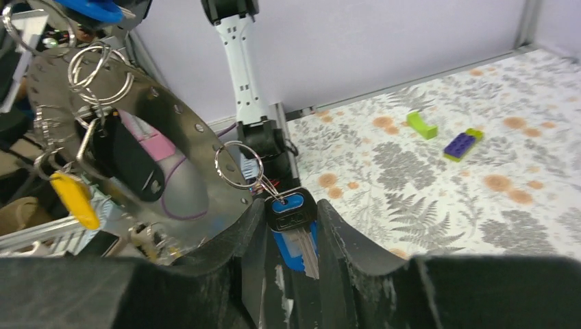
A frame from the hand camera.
- From where the camera stands, is the point at 125,50 or the point at 235,36 closer?
= point at 235,36
- Of the two, the point at 292,102 and the point at 297,160, which one is farther back?
= point at 292,102
- Work out how far the point at 46,228 is from the point at 235,36. I need it in millimeters. Number only.
= 635
- Estimate how far from the lens the point at 46,228 is. I need it in millimeters. Number only.
= 693
- Taking depth into account, what's the distance between the point at 347,180 and the point at 125,50? I need it in millimeters. Number only.
= 611
- Please tell me whether the point at 347,180 or the point at 385,265 is farther from the camera.
= point at 347,180
- If you stretched a string from the point at 385,265 straight to the point at 292,102, how long would it be? I need it in millimeters. Number only.
= 865
